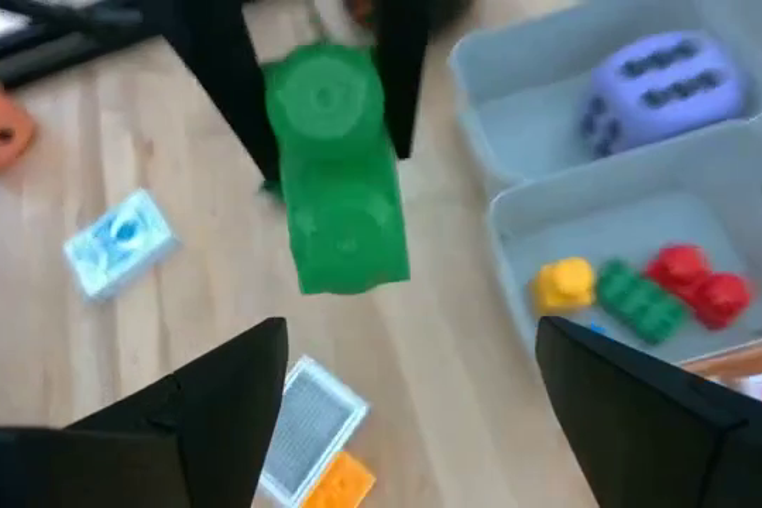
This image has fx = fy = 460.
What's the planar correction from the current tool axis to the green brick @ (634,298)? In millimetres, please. It's 181 mm right and 86 mm down.
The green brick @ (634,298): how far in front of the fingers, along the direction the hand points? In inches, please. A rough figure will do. The green brick @ (634,298): 8 in.
